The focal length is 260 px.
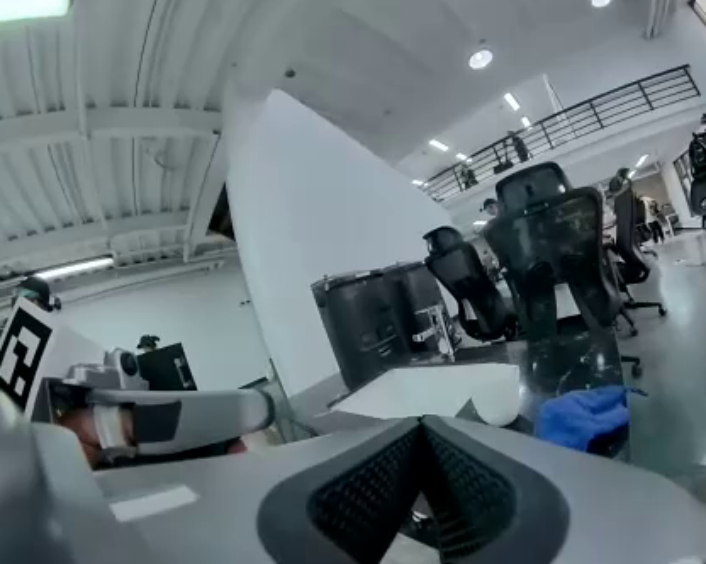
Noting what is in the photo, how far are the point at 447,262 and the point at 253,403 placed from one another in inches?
62.25

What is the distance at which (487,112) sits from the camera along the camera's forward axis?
500.9cm

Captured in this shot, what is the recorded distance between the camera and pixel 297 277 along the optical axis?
155.6 centimetres

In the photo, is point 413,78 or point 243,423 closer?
point 243,423

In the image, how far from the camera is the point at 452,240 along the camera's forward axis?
1469 millimetres

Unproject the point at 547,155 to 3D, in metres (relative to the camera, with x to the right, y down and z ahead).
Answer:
(3.941, -2.827, 4.127)

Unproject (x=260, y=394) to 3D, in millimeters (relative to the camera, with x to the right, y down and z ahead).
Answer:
(-57, 65, 148)

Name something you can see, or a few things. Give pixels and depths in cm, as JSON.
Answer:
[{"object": "mug", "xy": [496, 403], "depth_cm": 31.6}]

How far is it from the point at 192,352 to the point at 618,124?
8788 mm

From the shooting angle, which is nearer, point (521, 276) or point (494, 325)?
point (521, 276)

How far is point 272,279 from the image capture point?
1.492 meters

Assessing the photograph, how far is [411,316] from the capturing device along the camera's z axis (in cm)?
230.1

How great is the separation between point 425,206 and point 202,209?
2.989 m

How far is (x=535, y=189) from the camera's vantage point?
795mm

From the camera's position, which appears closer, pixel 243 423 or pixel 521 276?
pixel 243 423

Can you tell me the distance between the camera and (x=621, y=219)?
121.3 cm

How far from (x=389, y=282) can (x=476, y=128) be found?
18.483 ft

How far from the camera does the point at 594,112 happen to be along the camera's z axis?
3.243 meters
